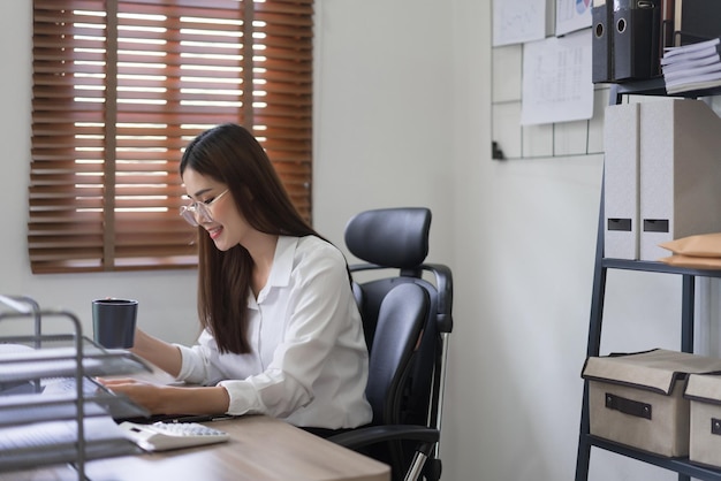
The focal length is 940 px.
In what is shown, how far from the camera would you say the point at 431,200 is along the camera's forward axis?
3.45 m

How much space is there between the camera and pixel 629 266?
2215 millimetres

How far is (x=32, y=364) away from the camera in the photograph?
1.14 meters

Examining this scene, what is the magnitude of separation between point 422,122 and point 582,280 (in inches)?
35.3

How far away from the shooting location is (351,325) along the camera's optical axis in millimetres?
2256

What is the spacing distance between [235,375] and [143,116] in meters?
1.03

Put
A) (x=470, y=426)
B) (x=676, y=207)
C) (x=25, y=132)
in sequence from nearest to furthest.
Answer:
(x=676, y=207), (x=25, y=132), (x=470, y=426)

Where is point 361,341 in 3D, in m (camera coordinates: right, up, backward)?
(0.00, -0.24, -2.26)

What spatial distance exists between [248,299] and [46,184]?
884 mm

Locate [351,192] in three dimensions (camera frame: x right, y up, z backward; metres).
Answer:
(-0.03, 0.17, -3.32)

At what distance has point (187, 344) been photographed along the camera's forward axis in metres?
3.05

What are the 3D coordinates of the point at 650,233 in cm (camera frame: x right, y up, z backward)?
(66, 2, -215)

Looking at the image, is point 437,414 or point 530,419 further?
point 530,419

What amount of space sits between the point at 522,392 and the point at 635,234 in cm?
109

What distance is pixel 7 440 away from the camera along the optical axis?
114 cm

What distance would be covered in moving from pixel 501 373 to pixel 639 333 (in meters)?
0.67

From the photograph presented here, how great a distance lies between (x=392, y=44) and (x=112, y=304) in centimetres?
185

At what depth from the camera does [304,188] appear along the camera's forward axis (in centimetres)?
324

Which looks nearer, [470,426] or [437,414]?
[437,414]

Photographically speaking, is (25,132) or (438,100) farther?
(438,100)

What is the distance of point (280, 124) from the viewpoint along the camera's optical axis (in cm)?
319

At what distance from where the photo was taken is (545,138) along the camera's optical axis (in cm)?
303

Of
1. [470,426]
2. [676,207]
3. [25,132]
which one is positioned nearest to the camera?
[676,207]
